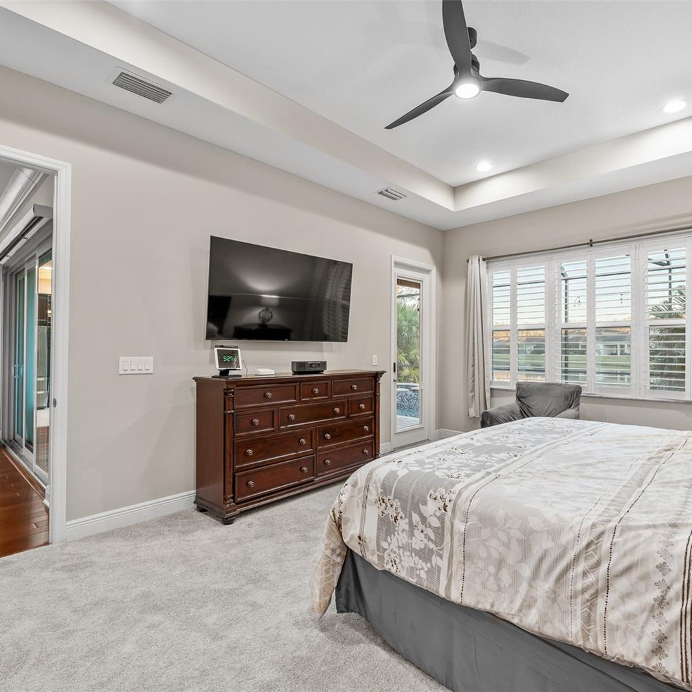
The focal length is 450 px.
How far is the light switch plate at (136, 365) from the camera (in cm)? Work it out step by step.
Endpoints: (118, 366), (153, 365)
True span ≈ 24.4 cm
Apparent span = √((153 - 118)² + (366 - 365)²) = 35 px
Distance = focal length · true span / apparent span = 450 · 24.4 / 35 = 313.7 cm
